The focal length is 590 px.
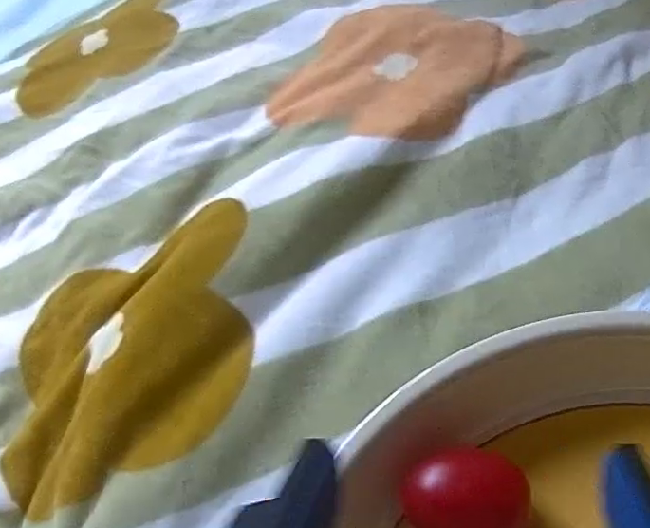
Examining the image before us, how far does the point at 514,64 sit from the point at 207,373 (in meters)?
0.44

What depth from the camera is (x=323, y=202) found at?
482mm

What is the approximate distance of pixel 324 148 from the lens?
1.757 ft

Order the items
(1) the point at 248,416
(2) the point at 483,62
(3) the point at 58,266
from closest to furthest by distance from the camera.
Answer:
(1) the point at 248,416 → (3) the point at 58,266 → (2) the point at 483,62

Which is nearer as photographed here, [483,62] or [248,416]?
[248,416]

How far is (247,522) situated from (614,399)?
0.407 ft

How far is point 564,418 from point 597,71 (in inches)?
20.05

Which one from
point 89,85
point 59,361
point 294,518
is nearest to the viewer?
point 294,518

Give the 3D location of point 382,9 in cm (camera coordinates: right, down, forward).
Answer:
(5.9, -32.5, 69.8)

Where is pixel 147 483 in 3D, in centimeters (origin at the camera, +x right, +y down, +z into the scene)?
(-13.0, 14.6, 37.5)

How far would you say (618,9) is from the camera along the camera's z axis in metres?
0.62

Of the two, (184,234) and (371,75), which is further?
(371,75)

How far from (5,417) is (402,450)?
446 mm

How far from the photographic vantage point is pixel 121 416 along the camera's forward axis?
40.4 cm

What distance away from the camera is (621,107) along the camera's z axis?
0.52m

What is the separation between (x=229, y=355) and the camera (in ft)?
1.39

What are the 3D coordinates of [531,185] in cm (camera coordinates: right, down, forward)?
(18.0, -7.1, 49.0)

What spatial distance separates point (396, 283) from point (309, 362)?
0.299 feet

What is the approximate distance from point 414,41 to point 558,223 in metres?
0.30

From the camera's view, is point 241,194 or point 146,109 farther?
point 146,109

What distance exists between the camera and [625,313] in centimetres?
15.3

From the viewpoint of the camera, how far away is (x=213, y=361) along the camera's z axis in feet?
1.39

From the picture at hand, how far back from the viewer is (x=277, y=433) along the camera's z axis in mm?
386
